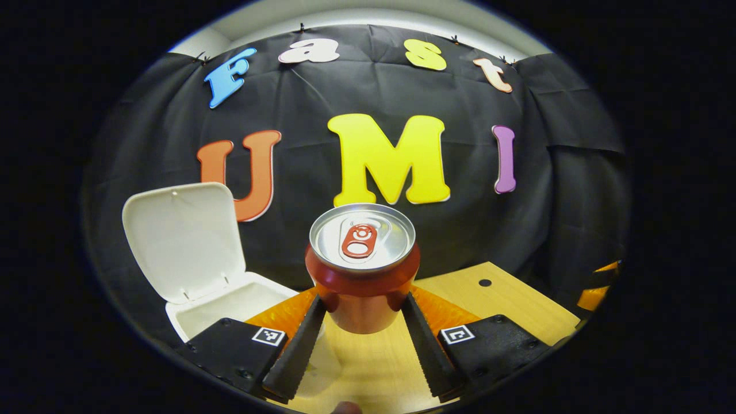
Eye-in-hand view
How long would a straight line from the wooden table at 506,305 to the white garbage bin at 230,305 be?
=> I'd say 71.0 centimeters.
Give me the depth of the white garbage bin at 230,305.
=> That's 21.4 centimeters.
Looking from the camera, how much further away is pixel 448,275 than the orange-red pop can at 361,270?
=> Estimated 54.7 centimeters.
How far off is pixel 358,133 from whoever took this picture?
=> Close to 46.7 centimeters.
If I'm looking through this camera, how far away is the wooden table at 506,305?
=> The wooden table at 506,305 sits about 38.0 centimeters away.
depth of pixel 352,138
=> Around 46.8 centimeters.
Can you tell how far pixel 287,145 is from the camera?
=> I'd estimate 44.9 centimeters.
